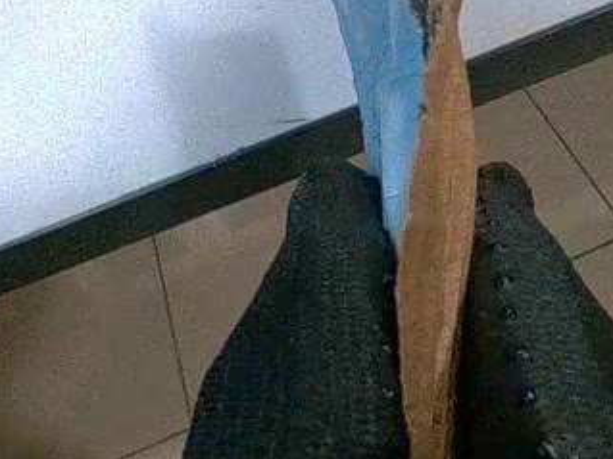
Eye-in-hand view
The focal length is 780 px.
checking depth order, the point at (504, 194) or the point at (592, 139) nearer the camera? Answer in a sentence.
Pretty sure it's the point at (504, 194).
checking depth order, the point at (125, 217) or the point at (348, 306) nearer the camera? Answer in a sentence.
Pretty sure it's the point at (348, 306).
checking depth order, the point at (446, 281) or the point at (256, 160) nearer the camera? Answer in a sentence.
Pretty sure it's the point at (446, 281).
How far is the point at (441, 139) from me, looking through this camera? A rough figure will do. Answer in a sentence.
The depth is 67 mm.
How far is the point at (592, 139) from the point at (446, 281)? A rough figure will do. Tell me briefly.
About 929 mm apart.
